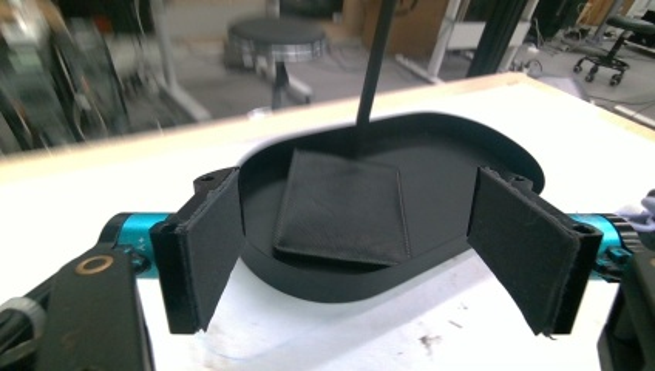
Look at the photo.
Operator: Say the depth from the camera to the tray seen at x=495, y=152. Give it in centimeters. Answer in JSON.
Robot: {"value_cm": 36.3}
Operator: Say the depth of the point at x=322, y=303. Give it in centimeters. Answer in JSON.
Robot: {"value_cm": 21.6}
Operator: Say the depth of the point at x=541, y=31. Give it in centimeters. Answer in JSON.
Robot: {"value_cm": 325.0}
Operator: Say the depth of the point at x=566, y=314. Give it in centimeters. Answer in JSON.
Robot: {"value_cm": 7.3}
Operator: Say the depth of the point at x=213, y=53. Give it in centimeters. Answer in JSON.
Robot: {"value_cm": 220.4}
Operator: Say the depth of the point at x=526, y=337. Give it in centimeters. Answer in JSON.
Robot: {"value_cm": 21.4}
